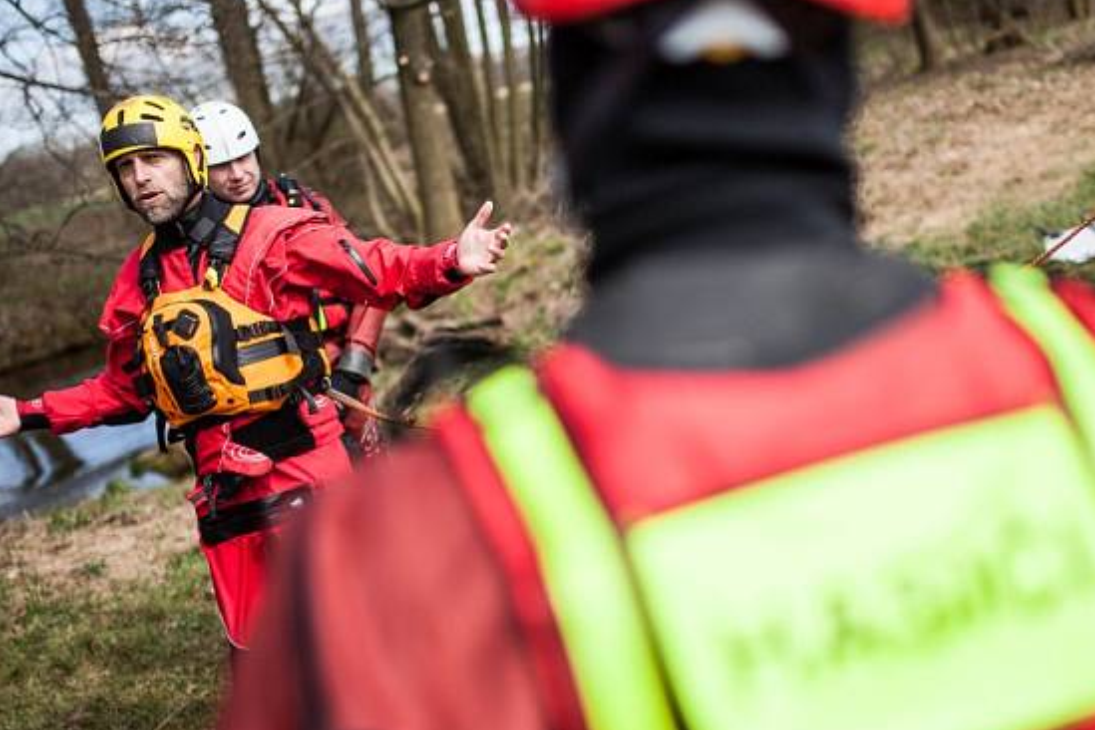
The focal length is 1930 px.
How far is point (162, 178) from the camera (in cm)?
432.5
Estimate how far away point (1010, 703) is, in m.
2.141
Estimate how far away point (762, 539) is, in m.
2.112
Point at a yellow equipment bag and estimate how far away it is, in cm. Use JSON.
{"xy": [222, 346], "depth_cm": 427.0}
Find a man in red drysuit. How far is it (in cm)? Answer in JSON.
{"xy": [270, 288], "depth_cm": 437.4}
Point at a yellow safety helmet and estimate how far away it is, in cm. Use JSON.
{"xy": [150, 136], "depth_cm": 431.1}
